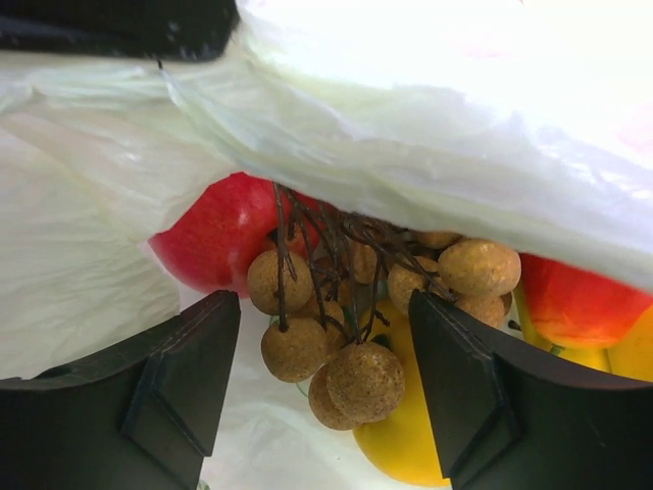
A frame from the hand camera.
I'm checking: the spot at (229, 246) further than 40 centimetres from the camera?
[1] Yes
[2] No
Answer: 2
Could you figure out which of the yellow fruit at (408, 444) and the spot at (526, 360) is farther away?
[1] the spot at (526, 360)
[2] the yellow fruit at (408, 444)
Answer: 2
The red fruit at (209, 240) or the spot at (109, 337), which one's closer?
[1] the red fruit at (209, 240)
[2] the spot at (109, 337)
Answer: 1
Find the distance between the spot at (433, 281) and the red fruit at (209, 240).
[1] 4.1 centimetres
[2] 8.0 centimetres
[3] 5.7 centimetres
Answer: 2
What's the spatial distance between the yellow fruit at (408, 444) and the spot at (509, 449)?
[1] 9.2 centimetres
[2] 5.8 centimetres
Answer: 1
How much distance lies between the spot at (229, 246) and the spot at (33, 357), point to point?
[1] 14.4 centimetres
[2] 7.7 centimetres
[3] 4.1 centimetres
[4] 27.2 centimetres
Answer: 1
The spot at (33, 357) is how far from the camera?
[1] 20.8 centimetres
[2] 33.9 centimetres
Answer: 1
Give me the depth of the spot at (509, 449).
[1] 3.3 centimetres
[2] 15.3 centimetres
[3] 1.5 centimetres
[4] 7.1 centimetres
Answer: 4
